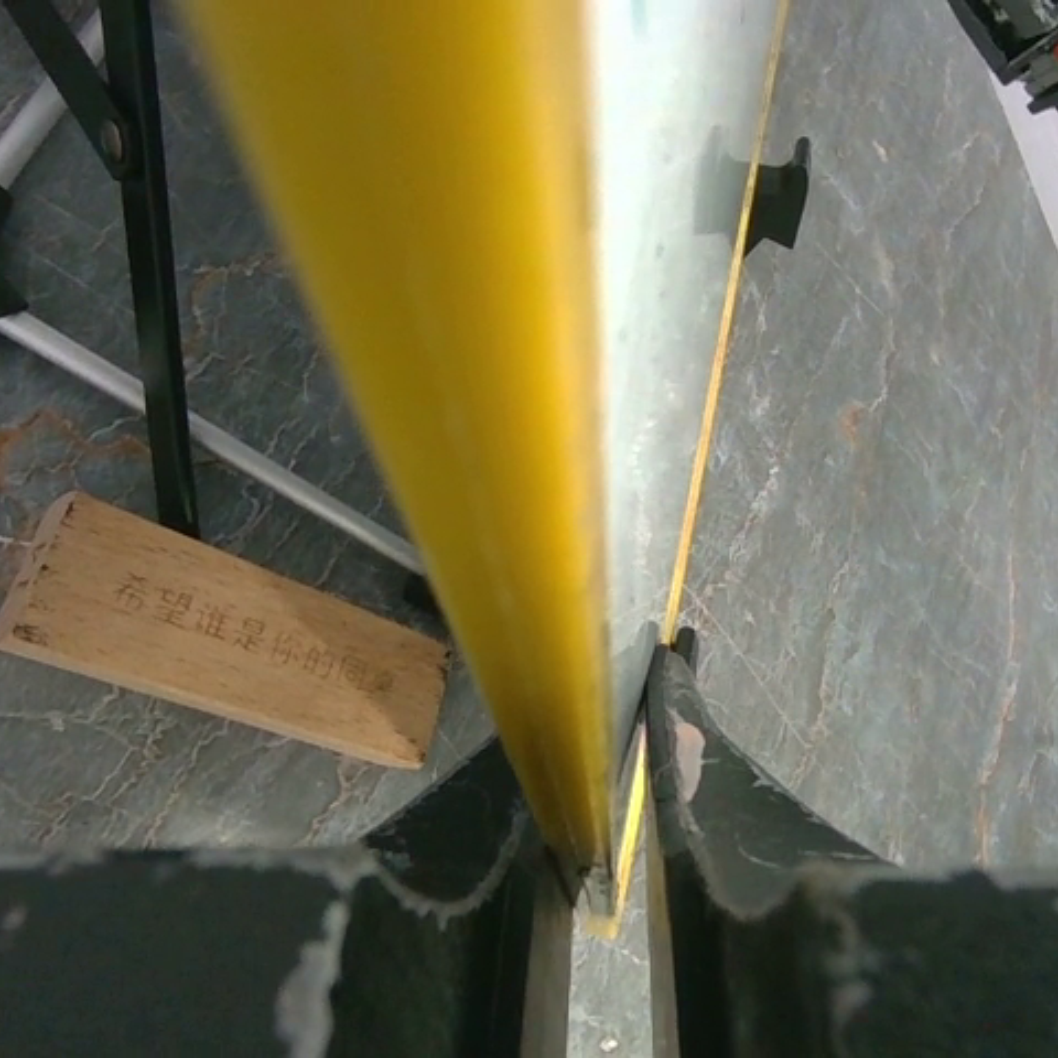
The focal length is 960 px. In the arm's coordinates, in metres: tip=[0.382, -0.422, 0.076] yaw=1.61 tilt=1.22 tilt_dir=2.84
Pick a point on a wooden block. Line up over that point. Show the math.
Wooden block: at (139, 607)
Going straight down, the gripper lands at: (432, 667)
Gap right in the image ≈ -0.054 m
Gap up in the image ≈ 0.007 m
Image right, in the arm's axes = (cos(yaw), sin(yaw)) = (cos(1.61), sin(1.61)) = (-0.039, 0.999)
Image up, in the arm's axes = (-sin(yaw), cos(yaw)) = (-0.999, -0.039)
Move = gap right × image right + gap up × image up = -0.054 × (-0.039, 0.999) + 0.007 × (-0.999, -0.039) = (-0.005, -0.054) m
Target = tip + move = (0.382, -0.422) + (-0.005, -0.054) = (0.377, -0.476) m
Distance to move = √((-0.005)² + (-0.054)²) = 0.054 m
Lined up already (within 0.02 m)? 0.054 ≥ 0.02, so no
